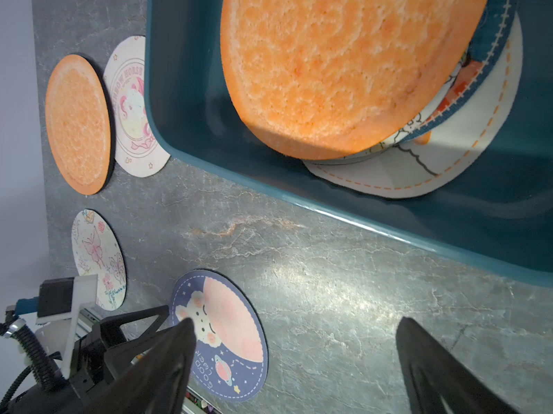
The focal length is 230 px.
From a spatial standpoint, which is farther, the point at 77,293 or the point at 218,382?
the point at 218,382

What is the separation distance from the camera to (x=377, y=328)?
0.218m

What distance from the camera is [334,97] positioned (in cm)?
17.7

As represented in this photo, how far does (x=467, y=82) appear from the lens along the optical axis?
154 millimetres

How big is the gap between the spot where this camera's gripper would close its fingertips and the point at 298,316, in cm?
17.6

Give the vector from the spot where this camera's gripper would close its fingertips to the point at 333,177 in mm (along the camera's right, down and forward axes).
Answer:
(42, -73, 101)

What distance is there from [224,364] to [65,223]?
432 millimetres

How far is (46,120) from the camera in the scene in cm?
48.3

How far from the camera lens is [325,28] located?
17.2 centimetres

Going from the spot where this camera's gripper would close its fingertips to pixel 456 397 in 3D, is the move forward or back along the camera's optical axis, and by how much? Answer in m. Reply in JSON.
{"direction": "back", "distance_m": 0.032}

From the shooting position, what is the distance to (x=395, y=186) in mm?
181

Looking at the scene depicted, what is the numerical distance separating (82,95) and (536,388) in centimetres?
63.7

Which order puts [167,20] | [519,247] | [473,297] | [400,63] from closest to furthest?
[519,247]
[400,63]
[473,297]
[167,20]

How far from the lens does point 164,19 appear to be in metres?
0.211

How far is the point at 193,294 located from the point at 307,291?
17.9 centimetres

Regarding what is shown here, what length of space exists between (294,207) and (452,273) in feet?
0.486

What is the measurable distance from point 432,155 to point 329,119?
0.085 meters

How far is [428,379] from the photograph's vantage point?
78mm

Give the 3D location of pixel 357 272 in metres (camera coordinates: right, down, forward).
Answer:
(0.079, 0.059, 0.220)

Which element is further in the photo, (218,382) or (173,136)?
(218,382)

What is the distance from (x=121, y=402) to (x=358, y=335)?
0.217 m

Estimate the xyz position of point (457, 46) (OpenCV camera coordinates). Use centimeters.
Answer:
(11.6, -9.6, 13.9)

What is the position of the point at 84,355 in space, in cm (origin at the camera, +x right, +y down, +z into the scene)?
(-21.9, 15.9, 28.6)

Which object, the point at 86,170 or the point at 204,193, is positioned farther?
the point at 86,170

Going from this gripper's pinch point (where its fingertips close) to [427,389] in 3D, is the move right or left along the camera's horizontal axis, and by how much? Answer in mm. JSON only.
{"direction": "right", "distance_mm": 45}

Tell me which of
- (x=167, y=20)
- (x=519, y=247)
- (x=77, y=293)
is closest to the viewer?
(x=519, y=247)

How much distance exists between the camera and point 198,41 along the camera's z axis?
0.797 ft
